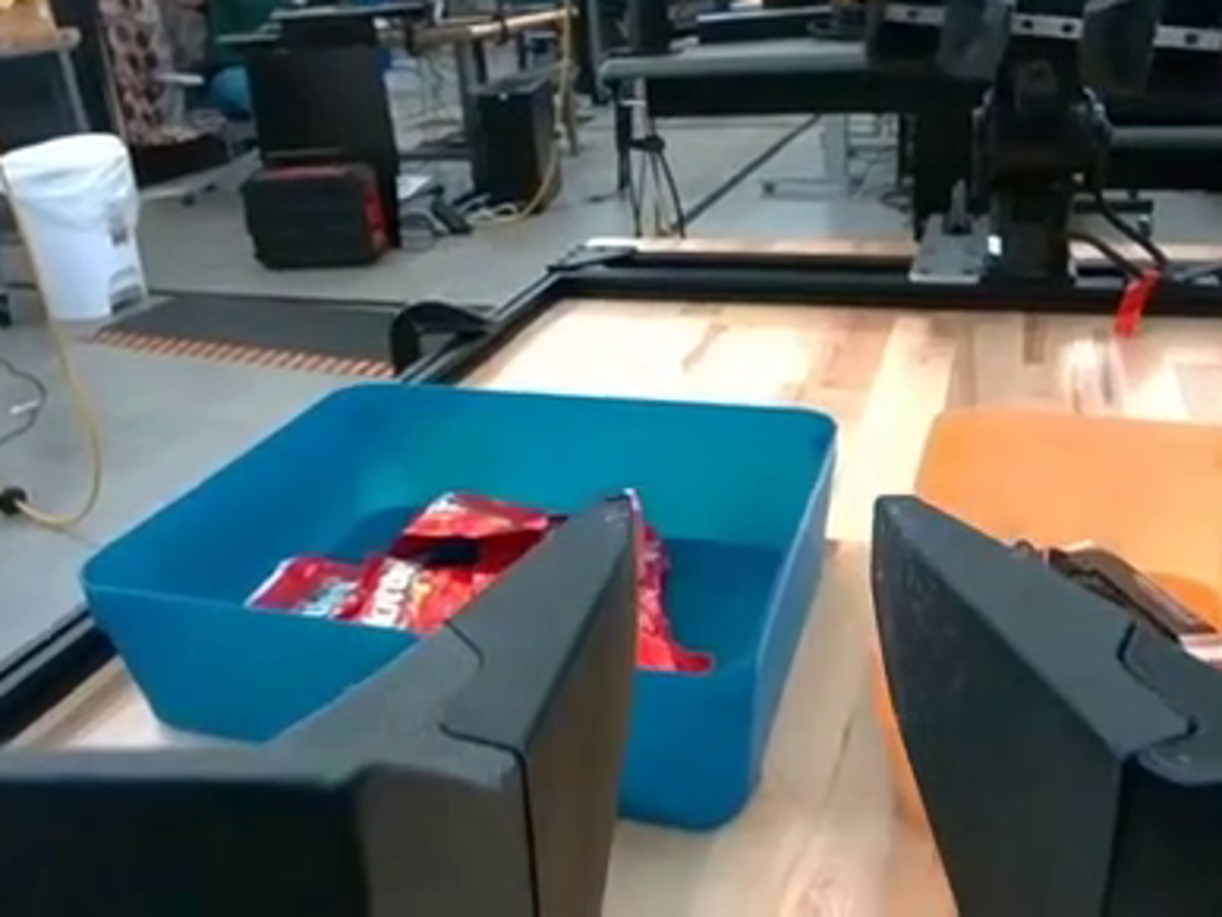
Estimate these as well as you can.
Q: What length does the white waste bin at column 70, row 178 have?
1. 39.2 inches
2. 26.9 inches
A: 2. 26.9 inches
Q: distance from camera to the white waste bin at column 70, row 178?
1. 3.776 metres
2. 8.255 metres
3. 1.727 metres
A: 1. 3.776 metres
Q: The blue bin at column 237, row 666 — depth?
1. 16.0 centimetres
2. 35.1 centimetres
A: 2. 35.1 centimetres
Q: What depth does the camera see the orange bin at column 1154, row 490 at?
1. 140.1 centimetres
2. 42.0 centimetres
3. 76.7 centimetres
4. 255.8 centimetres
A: 2. 42.0 centimetres
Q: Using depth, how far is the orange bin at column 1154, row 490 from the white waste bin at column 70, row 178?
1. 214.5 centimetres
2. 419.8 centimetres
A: 2. 419.8 centimetres
